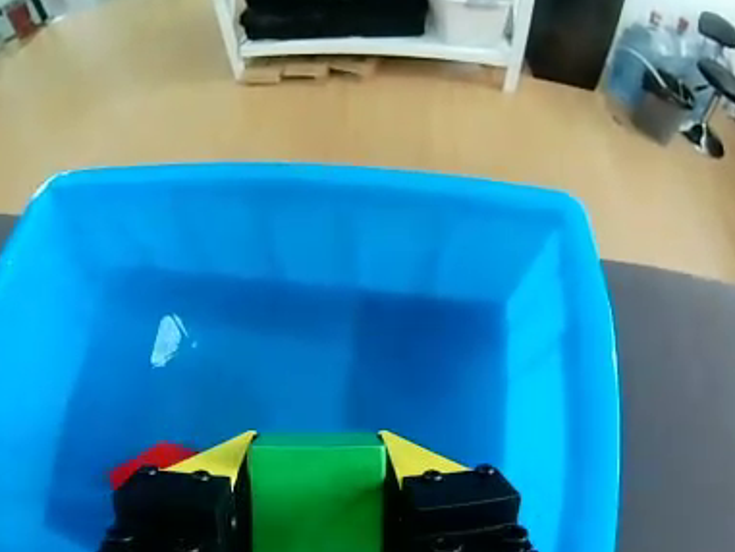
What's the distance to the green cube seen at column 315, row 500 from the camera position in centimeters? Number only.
8.4
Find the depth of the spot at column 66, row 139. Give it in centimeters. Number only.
138.7
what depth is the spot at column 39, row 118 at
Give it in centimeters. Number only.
150.6
